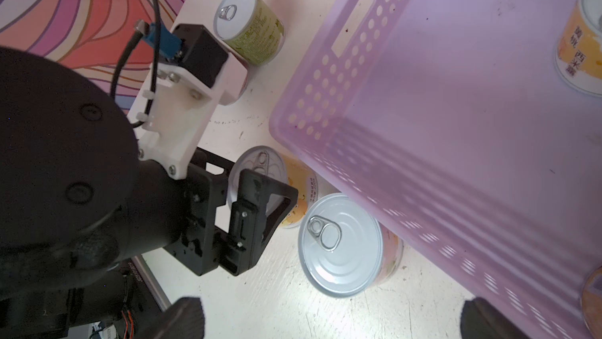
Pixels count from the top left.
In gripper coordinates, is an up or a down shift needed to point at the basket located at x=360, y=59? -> Up.
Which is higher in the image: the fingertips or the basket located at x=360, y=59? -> The basket located at x=360, y=59.
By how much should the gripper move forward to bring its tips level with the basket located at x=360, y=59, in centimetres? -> 24.4 cm.
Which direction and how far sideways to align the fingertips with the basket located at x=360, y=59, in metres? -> 0.023 m right.
